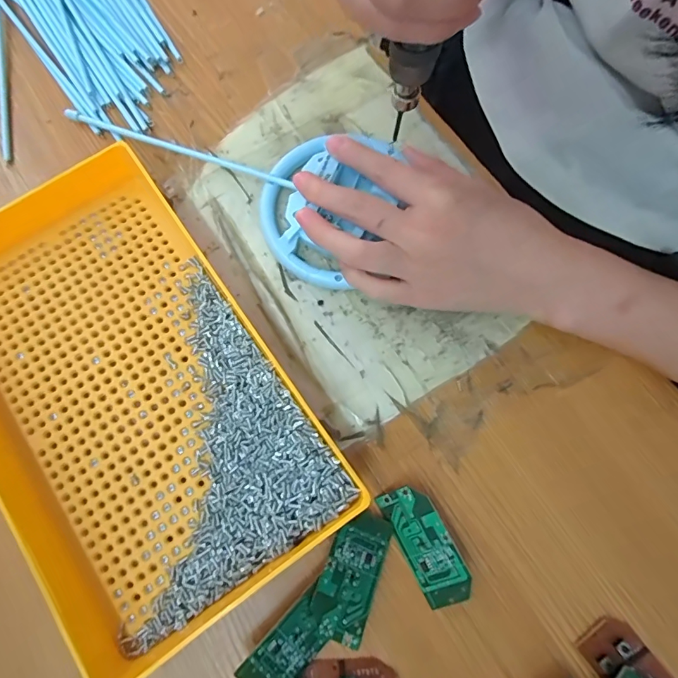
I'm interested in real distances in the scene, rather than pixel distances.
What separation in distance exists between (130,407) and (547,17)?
0.35 m

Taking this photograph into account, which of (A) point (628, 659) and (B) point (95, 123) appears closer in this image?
(A) point (628, 659)

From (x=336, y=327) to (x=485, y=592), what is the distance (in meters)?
0.17

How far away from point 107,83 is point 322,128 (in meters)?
0.16

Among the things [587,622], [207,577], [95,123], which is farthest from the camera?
[95,123]

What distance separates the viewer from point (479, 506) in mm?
252

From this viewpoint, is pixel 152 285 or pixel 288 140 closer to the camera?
pixel 152 285

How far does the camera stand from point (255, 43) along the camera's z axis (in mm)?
309

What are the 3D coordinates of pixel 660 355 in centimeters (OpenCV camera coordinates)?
(16.7, 0.8, 24.2)

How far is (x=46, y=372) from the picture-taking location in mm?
231

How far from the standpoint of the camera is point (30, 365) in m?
0.23

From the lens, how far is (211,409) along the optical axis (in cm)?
23.3

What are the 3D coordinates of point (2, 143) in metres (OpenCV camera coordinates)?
(-0.232, -0.135, 0.272)

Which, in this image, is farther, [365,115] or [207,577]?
[365,115]

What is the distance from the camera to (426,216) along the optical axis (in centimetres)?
22.8

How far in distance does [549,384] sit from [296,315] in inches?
6.15

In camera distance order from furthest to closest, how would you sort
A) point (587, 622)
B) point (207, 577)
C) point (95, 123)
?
1. point (95, 123)
2. point (587, 622)
3. point (207, 577)

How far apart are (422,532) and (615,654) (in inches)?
4.29

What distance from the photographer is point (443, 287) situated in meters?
0.24

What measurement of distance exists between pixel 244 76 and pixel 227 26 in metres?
0.05

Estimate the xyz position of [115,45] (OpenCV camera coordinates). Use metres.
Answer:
(-0.162, -0.212, 0.291)

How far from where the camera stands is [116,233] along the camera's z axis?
0.25 meters

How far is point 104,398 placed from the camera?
0.756ft
